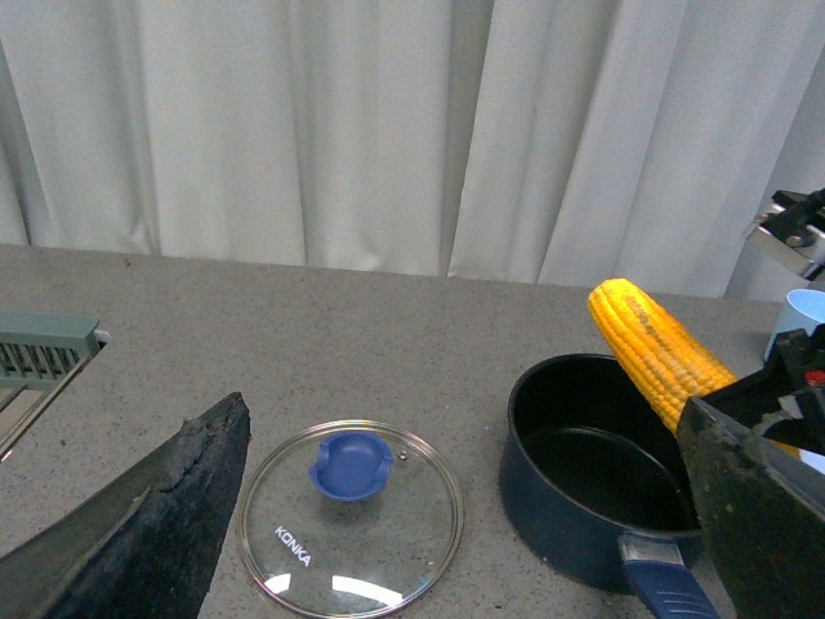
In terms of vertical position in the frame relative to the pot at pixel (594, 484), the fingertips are further up.
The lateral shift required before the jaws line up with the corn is 151 millimeters to the right.
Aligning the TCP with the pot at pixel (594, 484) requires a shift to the right.
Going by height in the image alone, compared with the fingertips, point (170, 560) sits lower.
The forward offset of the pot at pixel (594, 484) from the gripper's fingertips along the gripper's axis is 220 millimeters.
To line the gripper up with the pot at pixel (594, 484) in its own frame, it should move 142 millimeters to the right and 265 millimeters down.
